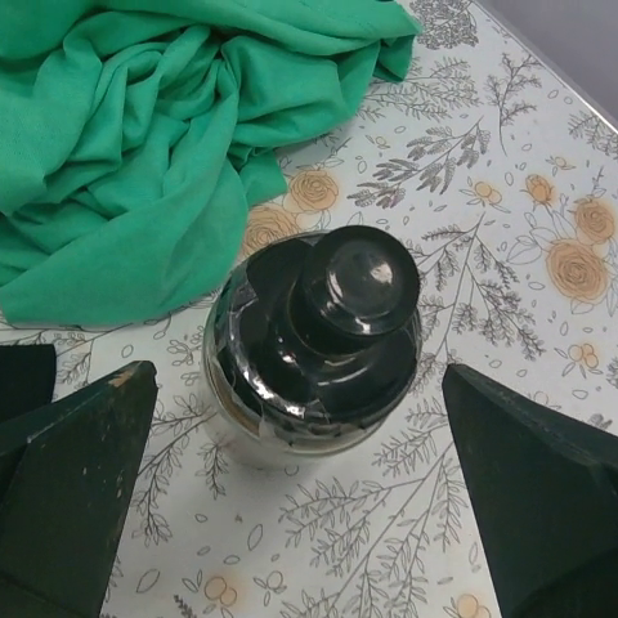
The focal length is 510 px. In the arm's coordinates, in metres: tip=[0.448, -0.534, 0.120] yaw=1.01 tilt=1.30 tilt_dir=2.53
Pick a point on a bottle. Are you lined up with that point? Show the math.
Bottle: pixel (312, 341)
Going straight down, the gripper lands at: (299, 374)
Offset right in the image ≈ -0.004 m
Offset up in the image ≈ -0.004 m
Image right, in the arm's axes = (cos(yaw), sin(yaw)) = (cos(1.01), sin(1.01)) = (0.532, 0.847)
Image up, in the arm's axes = (-sin(yaw), cos(yaw)) = (-0.847, 0.532)
Move = offset right · image right + offset up · image up = -0.004 · (0.532, 0.847) + (-0.004) · (-0.847, 0.532) = (0.001, -0.006) m
New position = tip + move = (0.448, -0.534) + (0.001, -0.006) = (0.449, -0.540) m
Distance to move = √(0.001² + (-0.006)²) = 0.006 m
Lined up (within 0.02 m)? 0.006 < 0.02, so yes
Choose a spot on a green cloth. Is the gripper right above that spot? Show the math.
Green cloth: pixel (92, 138)
Going straight down, the gripper lands at: (299, 374)
Offset right in the image ≈ -0.078 m
Offset up in the image ≈ 0.095 m
Image right, in the arm's axes = (cos(yaw), sin(yaw)) = (cos(1.01), sin(1.01)) = (0.532, 0.847)
Image up, in the arm's axes = (-sin(yaw), cos(yaw)) = (-0.847, 0.532)
Move = offset right · image right + offset up · image up = -0.078 · (0.532, 0.847) + 0.095 · (-0.847, 0.532) = (-0.122, -0.016) m
New position = tip + move = (0.448, -0.534) + (-0.122, -0.016) = (0.326, -0.550) m
Distance to move = √((-0.122)² + (-0.016)²) = 0.123 m
Lined up (within 0.02 m)? 0.123 ≥ 0.02, so no
